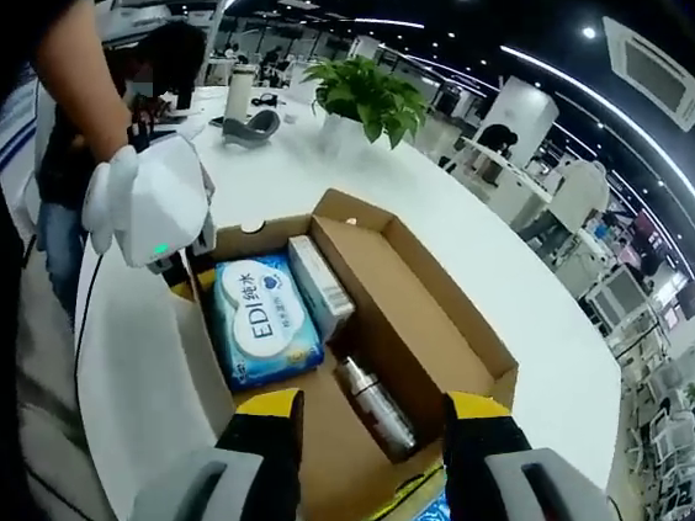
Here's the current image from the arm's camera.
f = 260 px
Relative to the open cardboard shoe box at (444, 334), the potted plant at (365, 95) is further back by 28.3 cm.
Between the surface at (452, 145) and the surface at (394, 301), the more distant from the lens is the surface at (452, 145).
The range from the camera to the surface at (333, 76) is 56.8 cm.
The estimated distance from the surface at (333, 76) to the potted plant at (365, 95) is 10.8 cm.
